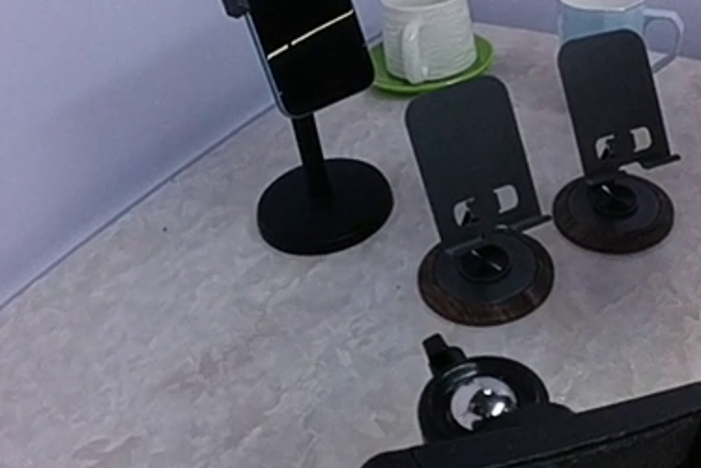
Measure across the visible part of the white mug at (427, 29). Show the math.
Physical size ~ 9.2 cm
Edges: (383, 37), (469, 22)
Size in the image = sqrt((469 - 383)**2 + (37 - 22)**2) = 87 px
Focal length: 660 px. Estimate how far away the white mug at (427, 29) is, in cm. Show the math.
Depth = focal length * physical size / size in the image = 660 * 9.2 / 87 = 69.8 cm
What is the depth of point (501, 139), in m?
0.403
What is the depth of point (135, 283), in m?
0.496
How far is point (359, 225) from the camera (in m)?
0.505
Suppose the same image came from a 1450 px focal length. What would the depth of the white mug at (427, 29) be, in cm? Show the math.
Depth = focal length * physical size / size in the image = 1450 * 9.2 / 87 = 153.3 cm
